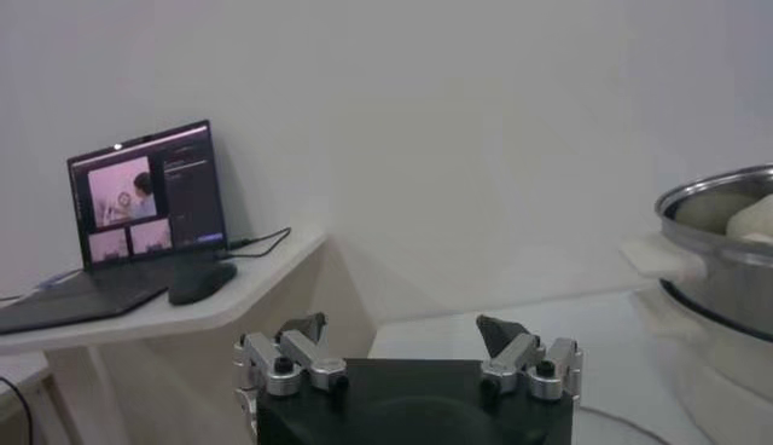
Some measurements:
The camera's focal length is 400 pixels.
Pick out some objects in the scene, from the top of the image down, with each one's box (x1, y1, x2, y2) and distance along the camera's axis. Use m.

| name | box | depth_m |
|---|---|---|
| black laptop | [0, 121, 227, 334] | 0.790 |
| silver metal steamer pot | [656, 163, 773, 342] | 0.299 |
| black computer mouse | [168, 261, 237, 306] | 0.515 |

